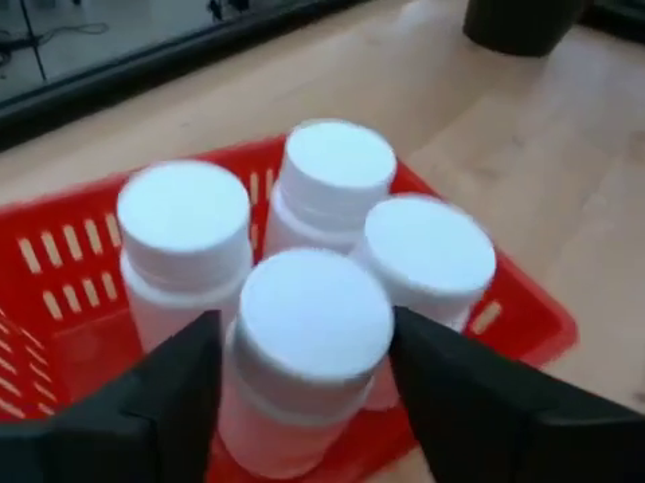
An arm moving in from the image's right side grabs the first object it reaches horizontally. Which is it, the white cap at [184, 199] or the bottle at [423, 248]? Format: JSON
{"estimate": "the bottle"}
In a copy of this image mirrored left-to-right, is the bottle at [423, 248] to the left or right of the white cap at [184, 199]? Format: JSON
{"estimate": "left"}
If the robot kept only the right half of the image, would the part of the red basket at [40, 341] still be visible? Format: JSON
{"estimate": "no"}
